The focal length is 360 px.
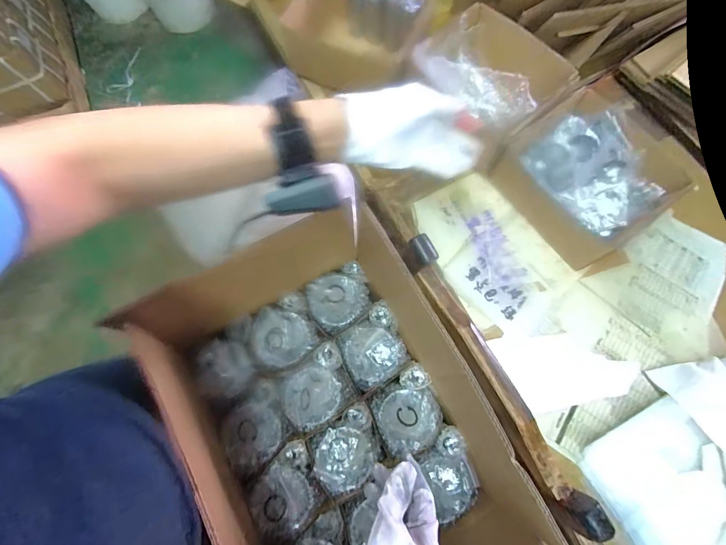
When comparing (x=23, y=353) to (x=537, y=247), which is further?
(x=537, y=247)

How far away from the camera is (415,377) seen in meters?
0.607

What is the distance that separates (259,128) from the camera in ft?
1.022

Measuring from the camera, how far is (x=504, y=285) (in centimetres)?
51.9

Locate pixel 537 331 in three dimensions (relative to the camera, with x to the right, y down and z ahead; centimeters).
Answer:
(24.4, 8.2, 50.2)

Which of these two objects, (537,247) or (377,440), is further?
(377,440)

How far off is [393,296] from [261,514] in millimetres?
408

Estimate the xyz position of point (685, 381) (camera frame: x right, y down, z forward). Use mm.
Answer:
(404, 136, 449)

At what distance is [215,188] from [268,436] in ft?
1.381

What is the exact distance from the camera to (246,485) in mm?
570

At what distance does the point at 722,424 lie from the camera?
1.393ft

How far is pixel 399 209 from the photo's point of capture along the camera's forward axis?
1.812 feet

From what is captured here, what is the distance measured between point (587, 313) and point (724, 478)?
0.758ft

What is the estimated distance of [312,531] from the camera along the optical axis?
56.0 centimetres

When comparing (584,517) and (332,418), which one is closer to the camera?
(584,517)

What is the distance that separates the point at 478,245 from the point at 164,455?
46.9cm

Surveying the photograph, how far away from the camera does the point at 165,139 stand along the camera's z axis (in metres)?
0.281

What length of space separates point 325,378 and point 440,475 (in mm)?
235

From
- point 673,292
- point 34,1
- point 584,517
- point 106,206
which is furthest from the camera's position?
point 34,1

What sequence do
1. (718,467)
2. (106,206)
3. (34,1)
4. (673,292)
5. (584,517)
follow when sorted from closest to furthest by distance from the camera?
(106,206) < (584,517) < (718,467) < (673,292) < (34,1)

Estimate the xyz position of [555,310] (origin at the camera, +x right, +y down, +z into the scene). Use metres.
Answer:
(0.273, 0.055, 0.508)

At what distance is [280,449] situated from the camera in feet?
1.873

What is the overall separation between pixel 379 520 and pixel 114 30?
95.59 inches
